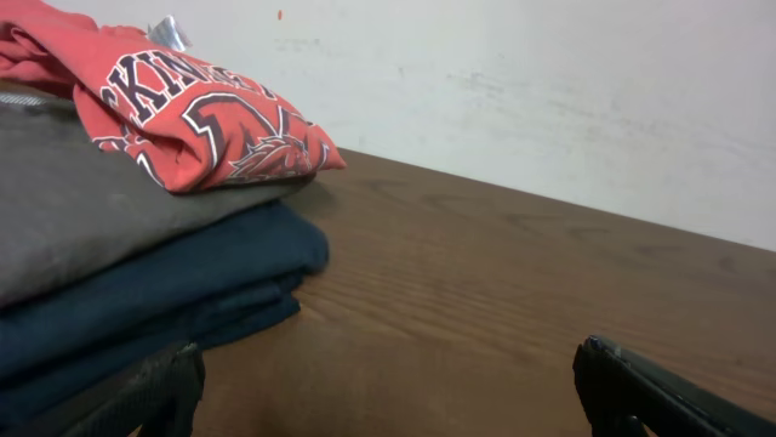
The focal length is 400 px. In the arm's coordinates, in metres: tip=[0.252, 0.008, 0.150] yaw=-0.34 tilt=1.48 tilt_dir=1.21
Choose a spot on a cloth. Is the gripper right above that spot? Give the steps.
Cloth: pixel (209, 129)
Going straight down, the gripper lands: below the picture
Error right in the picture: about -0.110 m
Error up in the picture: about 0.179 m
Picture right, in the arm's axes = (cos(yaw), sin(yaw)) = (cos(-0.34), sin(-0.34)) = (0.943, -0.333)
Picture up, in the arm's axes = (-sin(yaw), cos(yaw)) = (0.333, 0.943)
Move = error right * picture right + error up * picture up = -0.110 * (0.943, -0.333) + 0.179 * (0.333, 0.943) = (-0.044, 0.205) m
Target = tip + move = (0.252, 0.008) + (-0.044, 0.205) = (0.208, 0.213) m
Length of the move = sqrt((-0.044)^2 + 0.205^2) = 0.210 m
Lined up (within 0.02 m)? 0.210 >= 0.02, so no
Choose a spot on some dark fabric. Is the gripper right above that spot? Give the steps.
Dark fabric: pixel (200, 291)
Going straight down, the gripper lands: below the picture
Error right in the picture: about -0.094 m
Error up in the picture: about 0.124 m
Picture right, in the arm's axes = (cos(yaw), sin(yaw)) = (cos(-0.34), sin(-0.34)) = (0.943, -0.333)
Picture up, in the arm's axes = (-sin(yaw), cos(yaw)) = (0.333, 0.943)
Move = error right * picture right + error up * picture up = -0.094 * (0.943, -0.333) + 0.124 * (0.333, 0.943) = (-0.047, 0.148) m
Target = tip + move = (0.252, 0.008) + (-0.047, 0.148) = (0.205, 0.156) m
Length of the move = sqrt((-0.047)^2 + 0.148^2) = 0.155 m
Lined up (within 0.02 m)? 0.155 >= 0.02, so no
